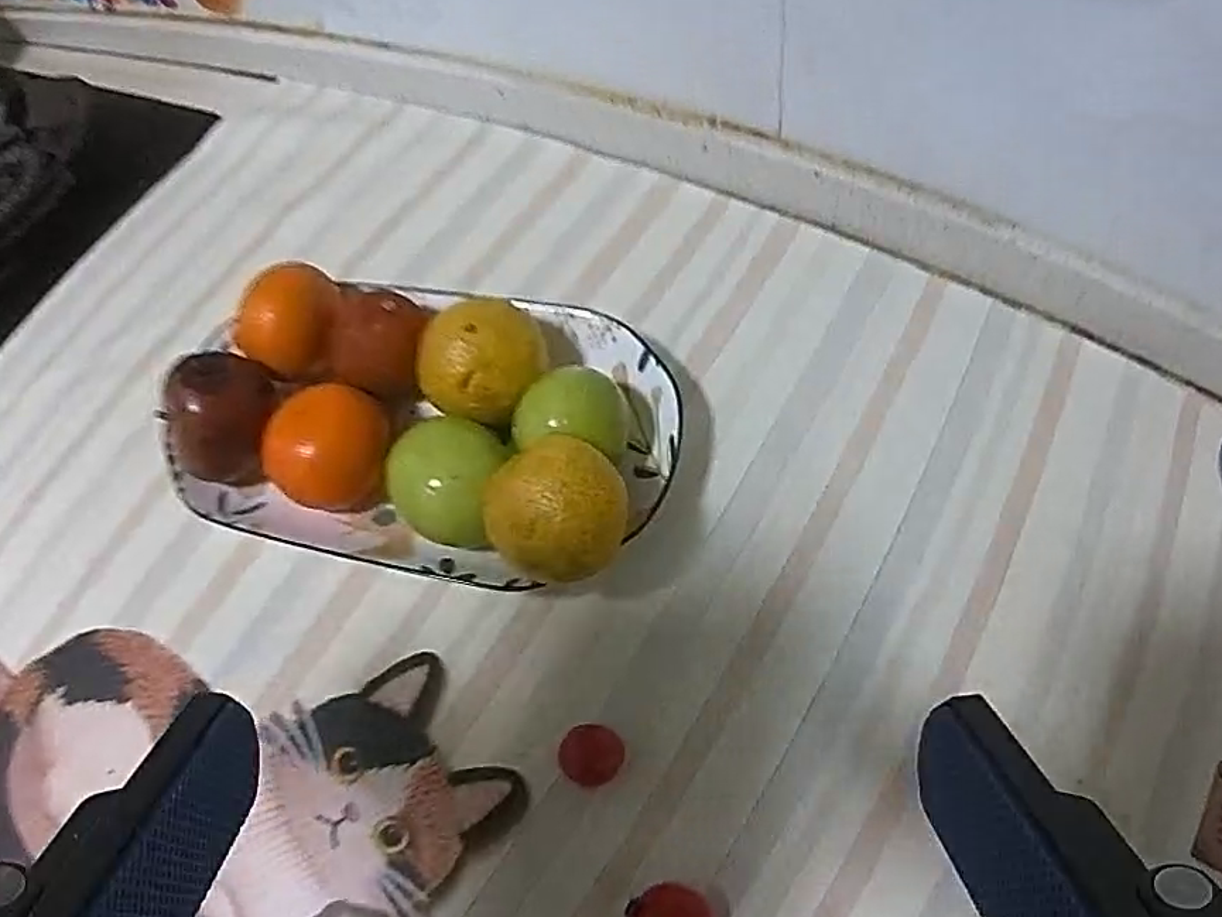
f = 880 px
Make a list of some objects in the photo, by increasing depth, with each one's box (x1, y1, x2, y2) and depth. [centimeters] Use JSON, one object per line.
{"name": "yellow fruit", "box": [483, 435, 629, 584], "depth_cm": 33.5}
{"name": "small red fruit", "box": [558, 722, 627, 790], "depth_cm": 34.1}
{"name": "green apple", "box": [386, 415, 510, 548], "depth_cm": 37.5}
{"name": "green apple", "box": [513, 366, 630, 462], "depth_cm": 38.2}
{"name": "orange fruit", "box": [261, 383, 388, 511], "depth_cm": 39.3}
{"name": "yellow fruit", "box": [417, 298, 548, 427], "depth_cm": 39.6}
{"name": "brown egg", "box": [164, 352, 278, 485], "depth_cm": 39.9}
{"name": "brown egg", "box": [325, 285, 431, 400], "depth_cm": 41.6}
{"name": "orange fruit", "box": [232, 261, 339, 380], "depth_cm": 42.5}
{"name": "white oval plate", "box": [167, 287, 684, 592], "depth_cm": 44.8}

